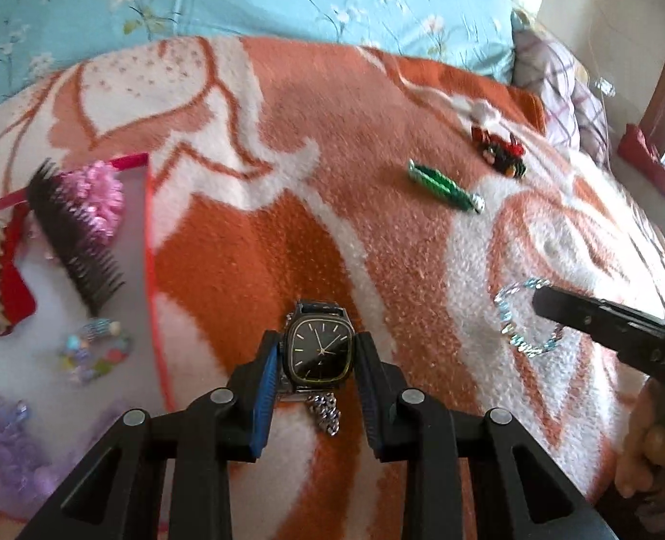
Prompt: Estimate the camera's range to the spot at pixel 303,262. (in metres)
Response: 0.239 m

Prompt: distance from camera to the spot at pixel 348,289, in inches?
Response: 8.9 in

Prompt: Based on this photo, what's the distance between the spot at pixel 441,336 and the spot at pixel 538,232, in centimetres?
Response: 21.4 cm

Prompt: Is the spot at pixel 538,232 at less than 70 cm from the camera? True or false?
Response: true

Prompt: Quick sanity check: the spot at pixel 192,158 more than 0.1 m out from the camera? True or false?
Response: true

